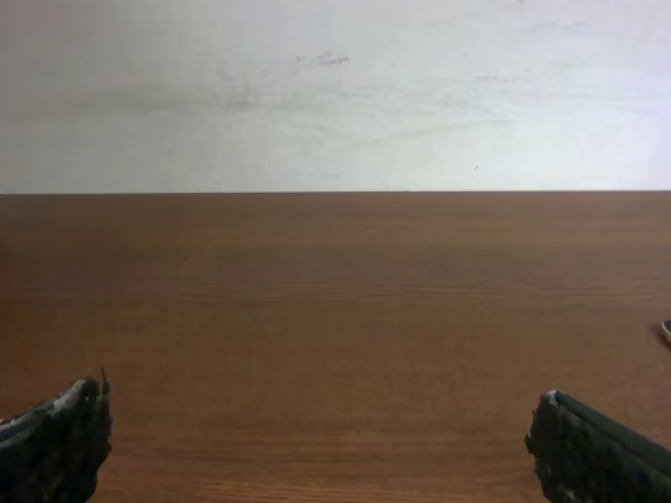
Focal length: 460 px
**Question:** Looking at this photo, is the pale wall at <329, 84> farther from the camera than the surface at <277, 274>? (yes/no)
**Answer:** yes

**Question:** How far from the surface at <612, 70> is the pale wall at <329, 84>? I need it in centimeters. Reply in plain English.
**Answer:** From the pale wall at <329, 84> to the surface at <612, 70> it is 33.0 centimeters.

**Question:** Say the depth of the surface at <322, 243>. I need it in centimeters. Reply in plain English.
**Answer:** Measured from the camera, the surface at <322, 243> is 50.4 centimeters away.

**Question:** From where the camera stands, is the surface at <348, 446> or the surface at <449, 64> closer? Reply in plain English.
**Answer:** From the camera's viewpoint, the closer of the surface at <348, 446> and the surface at <449, 64> is the surface at <348, 446>.

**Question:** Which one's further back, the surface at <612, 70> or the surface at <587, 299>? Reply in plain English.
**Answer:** When the surface at <612, 70> and the surface at <587, 299> are compared by camera distance, the farther is the surface at <612, 70>.

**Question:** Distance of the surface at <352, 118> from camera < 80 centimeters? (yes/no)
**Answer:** yes

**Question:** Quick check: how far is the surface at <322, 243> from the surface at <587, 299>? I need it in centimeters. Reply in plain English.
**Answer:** The direct distance between the surface at <322, 243> and the surface at <587, 299> works out to 26.4 centimeters.

